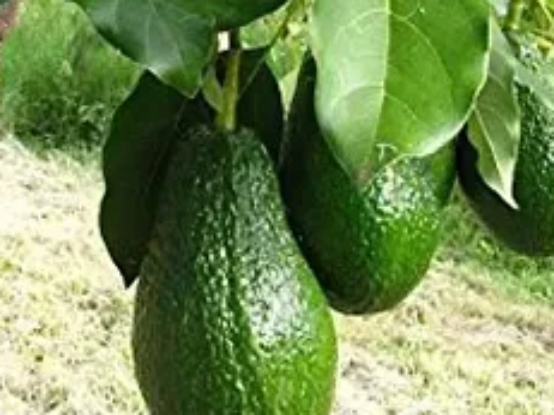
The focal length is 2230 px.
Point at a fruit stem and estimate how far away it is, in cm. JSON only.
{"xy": [231, 92], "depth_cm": 85.6}
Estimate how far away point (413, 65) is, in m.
0.688
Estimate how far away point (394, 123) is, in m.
0.676
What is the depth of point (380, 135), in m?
0.672
